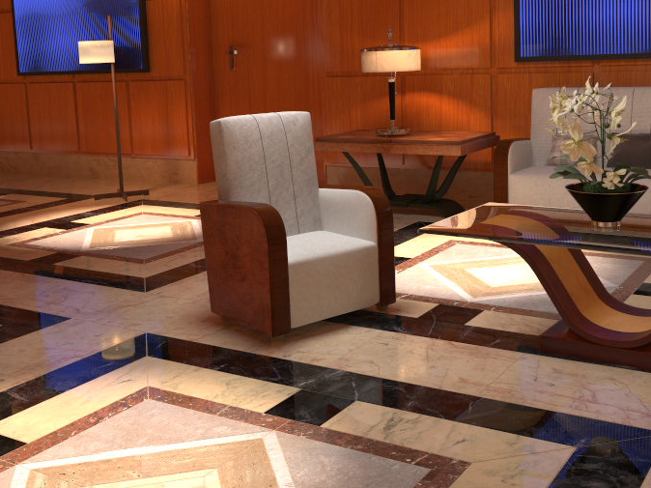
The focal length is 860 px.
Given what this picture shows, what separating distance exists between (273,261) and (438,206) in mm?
2927

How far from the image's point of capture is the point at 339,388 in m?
3.27

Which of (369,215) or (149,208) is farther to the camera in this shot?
(149,208)

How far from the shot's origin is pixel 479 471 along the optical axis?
8.56 ft

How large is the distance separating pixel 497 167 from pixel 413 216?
81cm

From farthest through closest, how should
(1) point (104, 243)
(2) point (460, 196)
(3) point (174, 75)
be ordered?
(3) point (174, 75) → (2) point (460, 196) → (1) point (104, 243)

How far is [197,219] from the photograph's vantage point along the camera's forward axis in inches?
264

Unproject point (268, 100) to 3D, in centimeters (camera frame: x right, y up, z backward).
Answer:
(-56, 140, -829)

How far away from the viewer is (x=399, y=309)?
13.8 ft

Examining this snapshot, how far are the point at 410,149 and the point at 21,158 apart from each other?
565 centimetres

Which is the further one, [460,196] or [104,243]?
[460,196]

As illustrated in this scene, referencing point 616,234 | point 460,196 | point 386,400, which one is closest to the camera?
point 386,400

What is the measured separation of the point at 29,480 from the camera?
268 centimetres

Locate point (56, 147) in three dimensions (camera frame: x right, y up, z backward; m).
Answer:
(-3.00, 1.08, -9.53)

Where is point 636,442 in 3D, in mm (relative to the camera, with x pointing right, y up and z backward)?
(980, -620, -2745)

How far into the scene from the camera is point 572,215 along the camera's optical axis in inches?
149

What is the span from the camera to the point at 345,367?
348 centimetres

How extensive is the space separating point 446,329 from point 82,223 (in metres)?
3.80

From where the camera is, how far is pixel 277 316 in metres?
3.75

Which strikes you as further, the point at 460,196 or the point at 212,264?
the point at 460,196

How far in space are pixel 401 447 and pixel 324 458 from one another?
250 millimetres

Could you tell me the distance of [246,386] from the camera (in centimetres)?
334

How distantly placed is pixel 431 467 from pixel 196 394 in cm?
102
